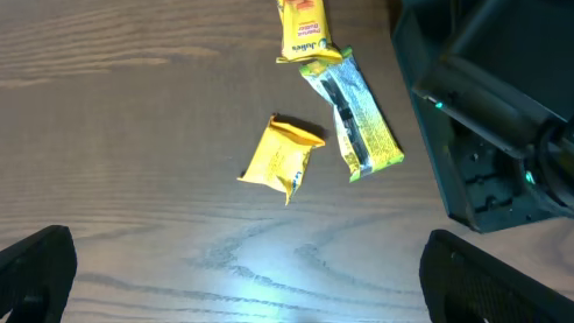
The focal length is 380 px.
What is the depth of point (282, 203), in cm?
38.3
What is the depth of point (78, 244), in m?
0.43
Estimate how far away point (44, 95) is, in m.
0.47
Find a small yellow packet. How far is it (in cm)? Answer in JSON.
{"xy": [277, 167], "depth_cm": 36.1}
